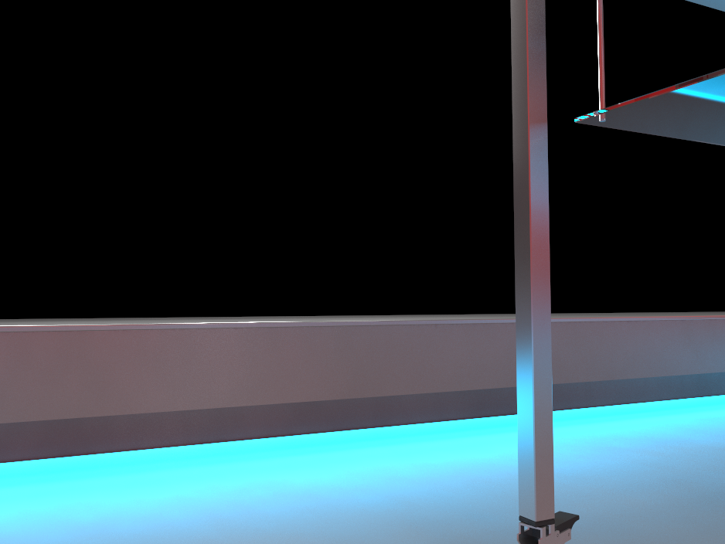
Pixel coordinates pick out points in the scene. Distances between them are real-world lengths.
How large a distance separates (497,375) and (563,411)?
0.42 m

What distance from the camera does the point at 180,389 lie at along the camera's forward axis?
1.20m

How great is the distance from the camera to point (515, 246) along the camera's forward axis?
692mm

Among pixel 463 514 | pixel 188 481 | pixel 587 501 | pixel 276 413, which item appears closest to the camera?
pixel 463 514

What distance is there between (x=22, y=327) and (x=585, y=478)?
94 cm

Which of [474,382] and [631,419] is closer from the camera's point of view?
[474,382]

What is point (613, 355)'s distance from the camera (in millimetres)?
1688

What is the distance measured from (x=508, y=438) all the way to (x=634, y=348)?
477 mm

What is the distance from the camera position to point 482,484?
1090mm

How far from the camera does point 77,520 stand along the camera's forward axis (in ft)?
2.96

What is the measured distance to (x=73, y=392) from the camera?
1117mm

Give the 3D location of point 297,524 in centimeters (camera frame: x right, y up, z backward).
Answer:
(-8, -33, -89)

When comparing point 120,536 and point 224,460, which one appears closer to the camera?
point 120,536

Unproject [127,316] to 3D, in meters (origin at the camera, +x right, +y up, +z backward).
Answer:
(-0.66, -0.13, -1.93)

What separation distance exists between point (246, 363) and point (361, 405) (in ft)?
1.36

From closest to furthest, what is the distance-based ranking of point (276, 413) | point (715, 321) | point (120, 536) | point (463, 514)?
1. point (120, 536)
2. point (463, 514)
3. point (276, 413)
4. point (715, 321)

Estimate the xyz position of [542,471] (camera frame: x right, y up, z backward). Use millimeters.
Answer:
(174, -193, -666)

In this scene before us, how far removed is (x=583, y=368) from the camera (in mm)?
1641

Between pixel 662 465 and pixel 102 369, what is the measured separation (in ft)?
3.22

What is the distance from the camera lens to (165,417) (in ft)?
4.52

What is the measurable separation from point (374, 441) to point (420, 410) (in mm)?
257

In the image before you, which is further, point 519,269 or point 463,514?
point 463,514

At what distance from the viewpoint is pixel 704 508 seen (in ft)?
3.15
